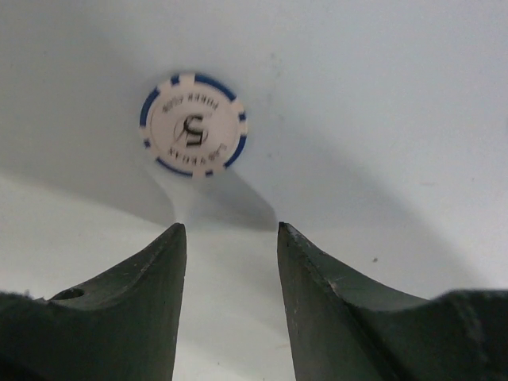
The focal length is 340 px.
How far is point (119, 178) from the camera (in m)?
0.142
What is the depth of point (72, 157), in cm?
13.7
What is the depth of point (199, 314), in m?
0.184
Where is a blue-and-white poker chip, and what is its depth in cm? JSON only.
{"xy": [194, 117], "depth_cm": 12.7}
